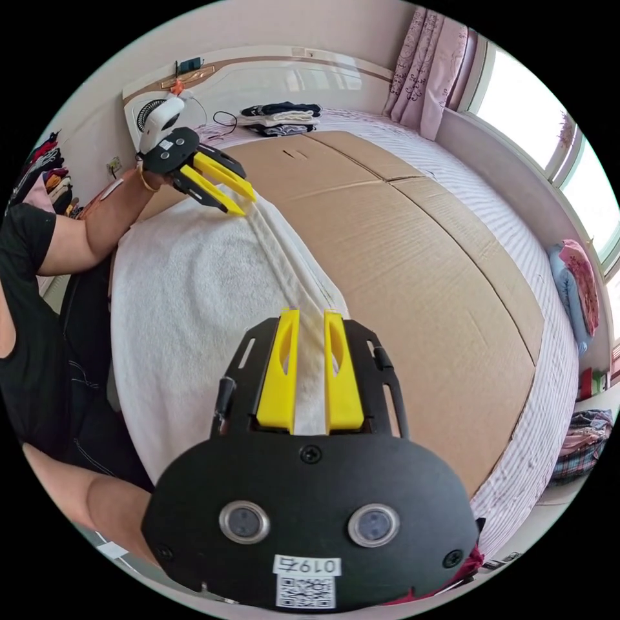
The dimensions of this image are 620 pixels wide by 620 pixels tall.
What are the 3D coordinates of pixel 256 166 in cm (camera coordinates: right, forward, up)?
(-16.0, 41.2, 43.1)

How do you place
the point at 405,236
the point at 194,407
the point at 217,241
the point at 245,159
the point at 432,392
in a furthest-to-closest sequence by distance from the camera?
1. the point at 245,159
2. the point at 405,236
3. the point at 217,241
4. the point at 432,392
5. the point at 194,407

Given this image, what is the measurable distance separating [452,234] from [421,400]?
16.31 inches

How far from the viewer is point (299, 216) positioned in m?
0.323

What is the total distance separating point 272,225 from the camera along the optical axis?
0.941 feet

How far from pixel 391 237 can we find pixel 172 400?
0.454m

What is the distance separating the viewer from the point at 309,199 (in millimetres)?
349

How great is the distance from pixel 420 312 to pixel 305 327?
18.8 centimetres

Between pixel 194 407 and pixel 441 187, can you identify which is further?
pixel 441 187

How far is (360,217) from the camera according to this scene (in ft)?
1.105

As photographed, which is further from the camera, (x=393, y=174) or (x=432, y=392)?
(x=393, y=174)

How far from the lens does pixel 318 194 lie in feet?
1.181

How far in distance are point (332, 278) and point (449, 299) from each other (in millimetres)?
226

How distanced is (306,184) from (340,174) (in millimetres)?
126

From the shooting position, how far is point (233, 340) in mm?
216

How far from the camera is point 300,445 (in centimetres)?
4.7

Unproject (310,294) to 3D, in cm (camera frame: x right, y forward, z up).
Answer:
(-0.1, 23.8, 2.6)

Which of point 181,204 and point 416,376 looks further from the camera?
point 181,204

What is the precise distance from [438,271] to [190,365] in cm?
45.0

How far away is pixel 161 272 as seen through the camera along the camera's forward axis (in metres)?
0.253

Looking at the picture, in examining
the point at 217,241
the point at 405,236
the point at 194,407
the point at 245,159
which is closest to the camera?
the point at 194,407

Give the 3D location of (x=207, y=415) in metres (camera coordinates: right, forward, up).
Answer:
(-0.126, 0.178, -0.124)

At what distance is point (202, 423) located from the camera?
17.3cm
